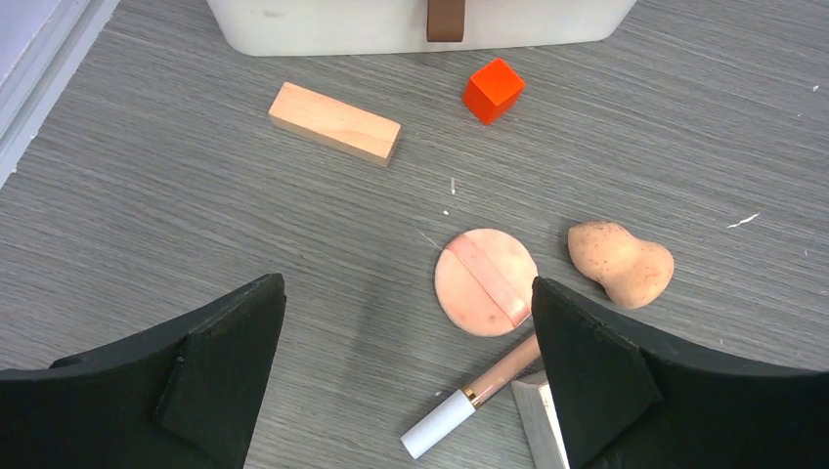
The horizontal direction the white cap @ (x=456, y=409) must move in the image to reach the pale wooden block @ (x=306, y=112) is left.
The white cap @ (x=456, y=409) is the target; the vertical direction the pale wooden block @ (x=306, y=112) needs to travel in the image is down.
